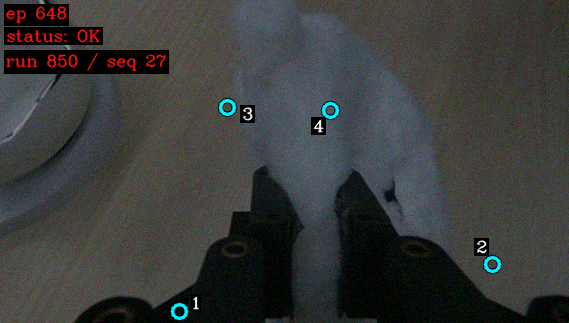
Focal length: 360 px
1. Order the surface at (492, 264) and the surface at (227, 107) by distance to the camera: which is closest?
The surface at (492, 264)
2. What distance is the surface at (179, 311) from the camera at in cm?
6.6 cm
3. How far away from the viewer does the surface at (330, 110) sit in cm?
10.4 cm
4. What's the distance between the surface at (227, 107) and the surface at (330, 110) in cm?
16.4 cm
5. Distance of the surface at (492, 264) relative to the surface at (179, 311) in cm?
18.5 cm
